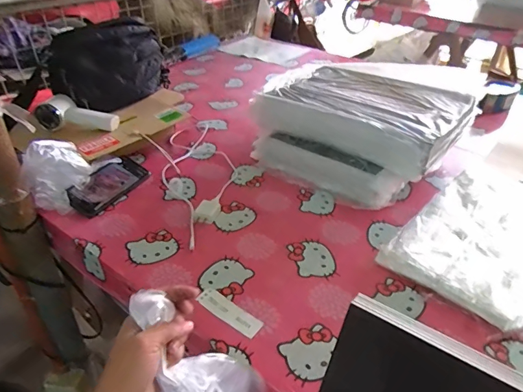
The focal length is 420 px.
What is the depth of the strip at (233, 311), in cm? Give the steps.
Edge pixels: (200, 293), (258, 332)
True span ≈ 10.0 cm
Span in the image = √((258 - 200)² + (332 - 293)²) = 70 px
Depth = focal length × true span / span in the image = 420 × 10.0 / 70 = 60.0 cm
